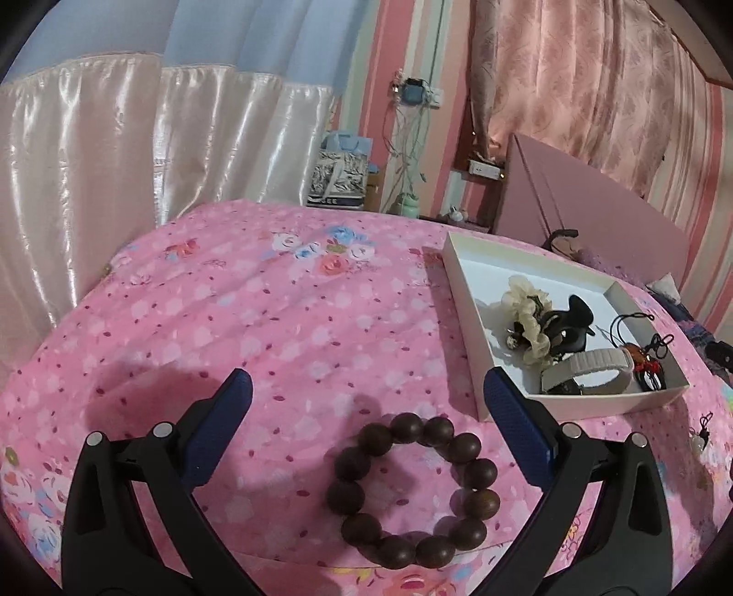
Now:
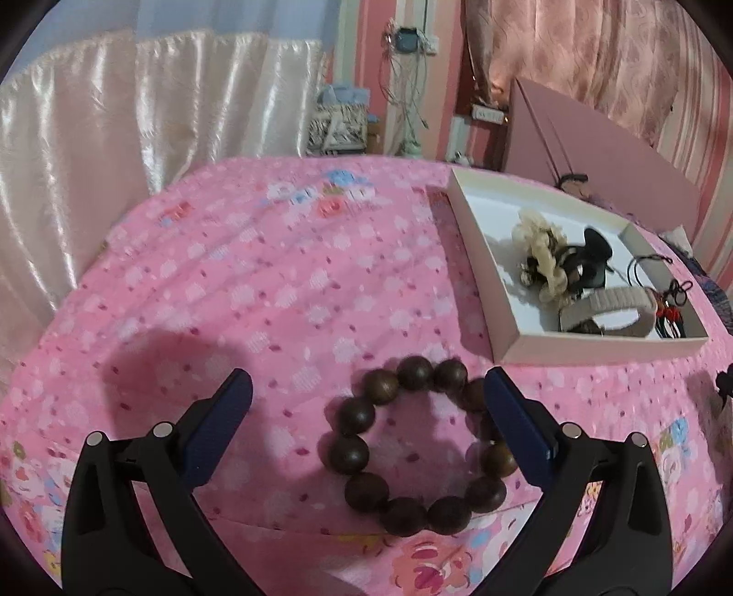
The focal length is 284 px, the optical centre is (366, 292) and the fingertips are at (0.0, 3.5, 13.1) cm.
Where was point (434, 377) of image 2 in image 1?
[423, 432]
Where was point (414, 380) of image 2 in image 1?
[406, 434]
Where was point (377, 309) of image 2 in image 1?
[374, 368]
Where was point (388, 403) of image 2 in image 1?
[382, 454]
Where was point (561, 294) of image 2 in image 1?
[544, 356]
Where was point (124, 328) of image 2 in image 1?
[128, 358]
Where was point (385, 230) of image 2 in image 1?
[382, 291]
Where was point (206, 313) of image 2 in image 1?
[214, 358]
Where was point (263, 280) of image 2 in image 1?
[269, 333]
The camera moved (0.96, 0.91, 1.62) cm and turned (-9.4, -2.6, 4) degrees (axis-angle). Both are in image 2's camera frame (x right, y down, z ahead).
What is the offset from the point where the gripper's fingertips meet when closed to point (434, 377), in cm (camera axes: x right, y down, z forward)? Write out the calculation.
In image 1: (423, 432)
Lens distortion: too large to triangulate
Depth by eye ≈ 14.0 cm
Right of the camera ≈ 3.5 cm
Down from the camera ≈ 4.4 cm
From the fingertips = (right, down, depth) - fingertips = (3.5, 4.4, 14.0) - (0.0, 3.5, 13.1) = (3.5, 0.9, 0.9) cm
Is that point where the fingertips would close? maybe
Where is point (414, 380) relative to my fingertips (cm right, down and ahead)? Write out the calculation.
In image 1: (406, 434)
Lens distortion: too large to triangulate
Depth by eye ≈ 13.6 cm
Right of the camera ≈ 2.4 cm
Down from the camera ≈ 4.4 cm
From the fingertips = (right, down, depth) - fingertips = (2.4, 4.4, 13.6) - (0.0, 3.5, 13.1) = (2.4, 0.9, 0.5) cm
Is that point where the fingertips would close? maybe
